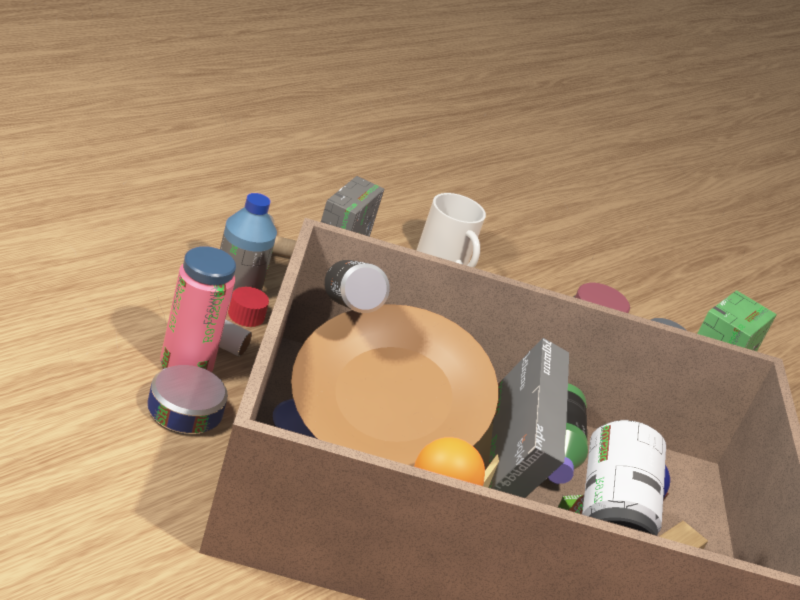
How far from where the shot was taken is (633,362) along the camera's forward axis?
5.104ft

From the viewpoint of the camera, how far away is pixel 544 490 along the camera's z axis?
1.486 m

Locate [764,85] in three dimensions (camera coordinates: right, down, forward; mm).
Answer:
(820, -482, 2875)

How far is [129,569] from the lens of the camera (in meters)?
1.222

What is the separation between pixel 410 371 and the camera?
1.406 meters

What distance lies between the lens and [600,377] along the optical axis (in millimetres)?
1572

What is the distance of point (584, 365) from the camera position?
1.565 m

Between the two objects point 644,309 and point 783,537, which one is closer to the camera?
point 783,537

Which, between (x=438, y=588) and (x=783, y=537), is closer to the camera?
(x=438, y=588)

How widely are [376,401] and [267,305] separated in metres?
0.278

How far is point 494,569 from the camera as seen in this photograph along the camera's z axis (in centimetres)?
123.5

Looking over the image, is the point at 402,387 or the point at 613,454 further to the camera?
the point at 402,387

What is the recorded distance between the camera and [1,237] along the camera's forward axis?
160.4 cm

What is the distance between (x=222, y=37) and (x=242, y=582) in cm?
128.4

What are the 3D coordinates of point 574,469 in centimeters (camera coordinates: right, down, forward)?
(20.9, 20.3, 153.4)

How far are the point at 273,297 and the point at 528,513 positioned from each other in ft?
1.914

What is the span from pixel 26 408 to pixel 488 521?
51.6 centimetres
